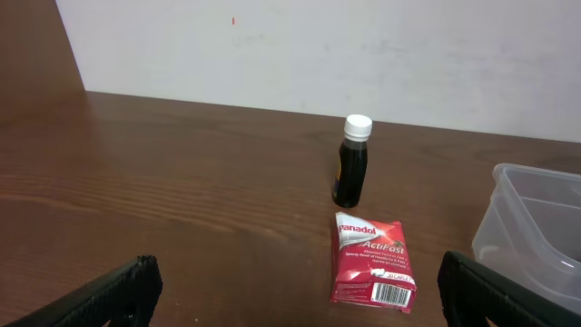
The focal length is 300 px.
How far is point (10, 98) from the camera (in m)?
0.521
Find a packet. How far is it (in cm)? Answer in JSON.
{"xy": [374, 277], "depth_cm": 24.9}
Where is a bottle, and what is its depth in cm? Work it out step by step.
Location: (349, 177)
Endpoints: (339, 159), (366, 163)
Span in the image = √((366 − 339)² + (163 − 159)²) = 27 px
Real span ≈ 3.1 cm
Distance = focal length × real span ÷ span in the image = 300 × 3.1 ÷ 27 = 34.4 cm
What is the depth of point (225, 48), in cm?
55.8
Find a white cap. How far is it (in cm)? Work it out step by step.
Location: (358, 123)
Endpoints: (358, 114), (358, 141)
Span in the image = 141 − 114 = 27 px
Real span ≈ 2.9 cm
Distance = focal length × real span ÷ span in the image = 300 × 2.9 ÷ 27 = 32.2 cm
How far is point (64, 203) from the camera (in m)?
0.353
